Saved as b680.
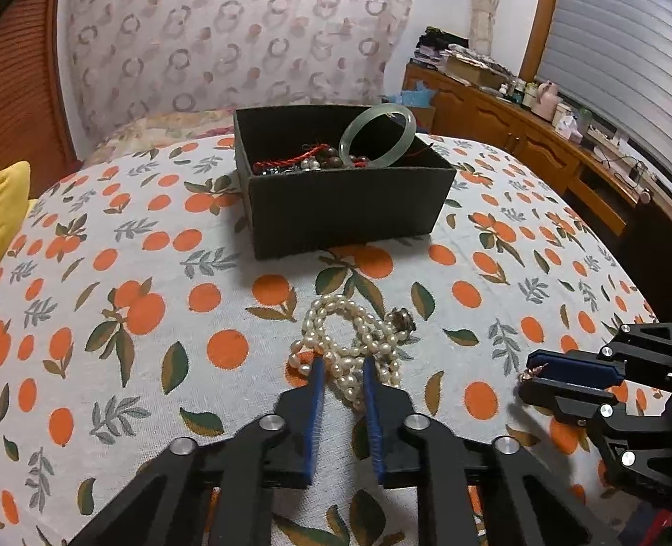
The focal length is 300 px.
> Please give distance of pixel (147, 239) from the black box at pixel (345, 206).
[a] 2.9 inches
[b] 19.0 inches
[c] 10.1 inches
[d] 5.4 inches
[d]
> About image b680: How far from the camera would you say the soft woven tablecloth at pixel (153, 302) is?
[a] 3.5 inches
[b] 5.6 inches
[b]
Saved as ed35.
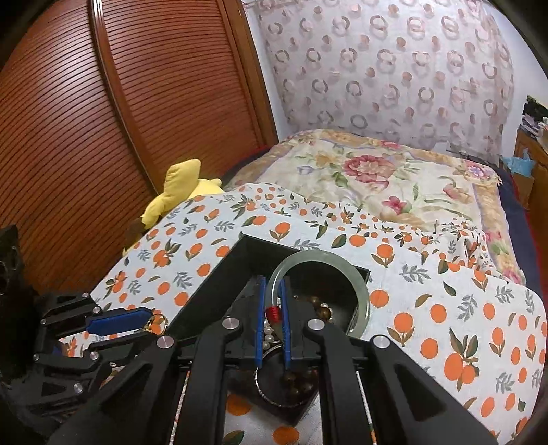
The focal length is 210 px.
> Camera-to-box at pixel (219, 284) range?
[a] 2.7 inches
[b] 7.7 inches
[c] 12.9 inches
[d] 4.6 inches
[b]
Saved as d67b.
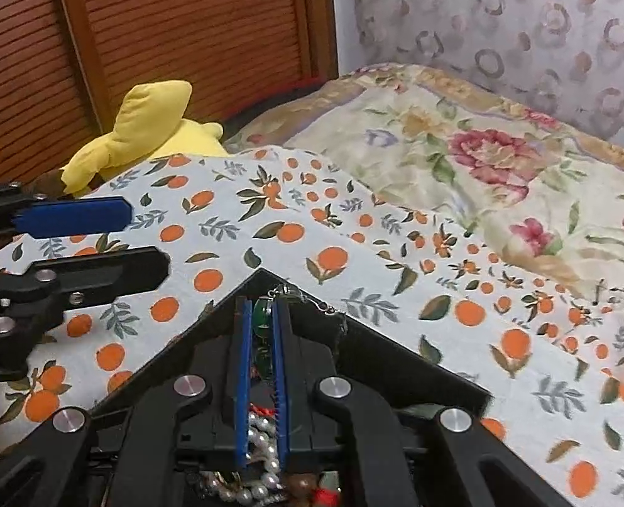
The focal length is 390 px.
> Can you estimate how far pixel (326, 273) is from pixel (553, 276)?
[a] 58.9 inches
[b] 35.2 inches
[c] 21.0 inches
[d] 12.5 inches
[c]
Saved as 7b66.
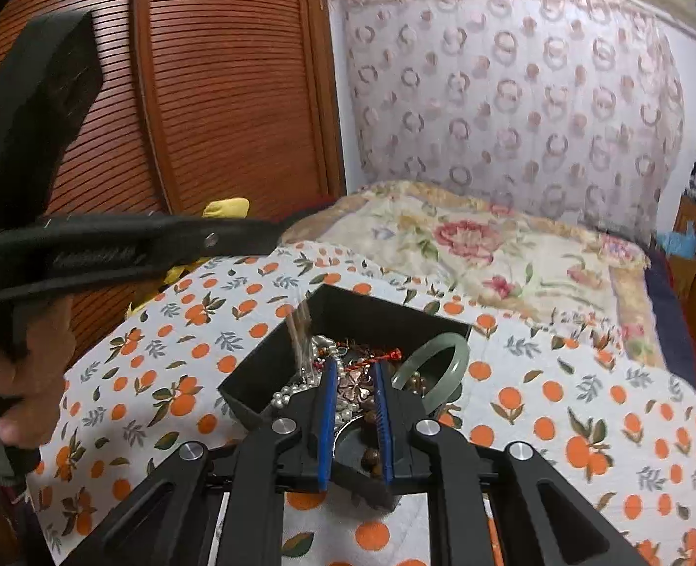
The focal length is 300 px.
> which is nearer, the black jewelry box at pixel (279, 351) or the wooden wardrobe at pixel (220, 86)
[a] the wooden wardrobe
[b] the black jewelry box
[b]
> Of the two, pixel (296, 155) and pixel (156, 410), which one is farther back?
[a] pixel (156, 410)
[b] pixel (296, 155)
[b]
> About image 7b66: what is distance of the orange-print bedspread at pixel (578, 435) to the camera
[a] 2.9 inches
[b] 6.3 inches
[b]
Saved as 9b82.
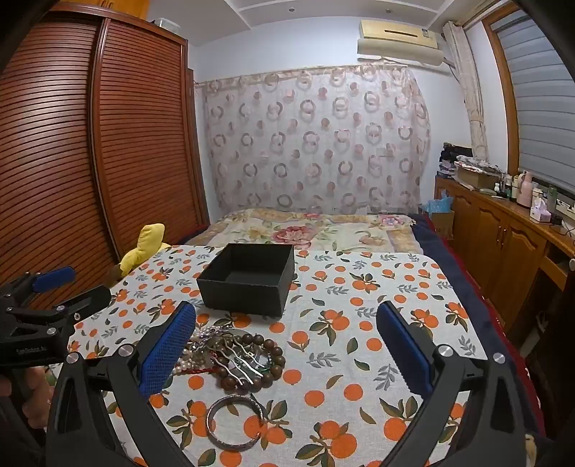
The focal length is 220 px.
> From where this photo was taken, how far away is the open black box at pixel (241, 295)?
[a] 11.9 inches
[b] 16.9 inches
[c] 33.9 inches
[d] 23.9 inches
[a]
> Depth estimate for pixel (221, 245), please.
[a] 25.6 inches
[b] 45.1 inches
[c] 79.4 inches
[b]
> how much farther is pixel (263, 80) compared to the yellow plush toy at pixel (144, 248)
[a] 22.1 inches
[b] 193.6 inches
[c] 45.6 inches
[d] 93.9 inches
[c]
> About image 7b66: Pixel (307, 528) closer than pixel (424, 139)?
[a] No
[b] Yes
[b]
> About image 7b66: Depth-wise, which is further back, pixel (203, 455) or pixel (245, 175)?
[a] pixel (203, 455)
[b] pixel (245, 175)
[b]
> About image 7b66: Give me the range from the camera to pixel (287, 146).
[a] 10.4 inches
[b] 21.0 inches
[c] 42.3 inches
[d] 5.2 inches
[c]
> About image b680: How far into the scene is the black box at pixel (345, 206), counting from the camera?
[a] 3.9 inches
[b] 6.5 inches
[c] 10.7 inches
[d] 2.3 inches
[b]
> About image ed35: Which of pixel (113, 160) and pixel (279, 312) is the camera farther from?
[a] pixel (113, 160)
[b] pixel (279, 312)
[a]
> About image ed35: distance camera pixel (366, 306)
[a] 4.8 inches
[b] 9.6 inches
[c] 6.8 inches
[a]
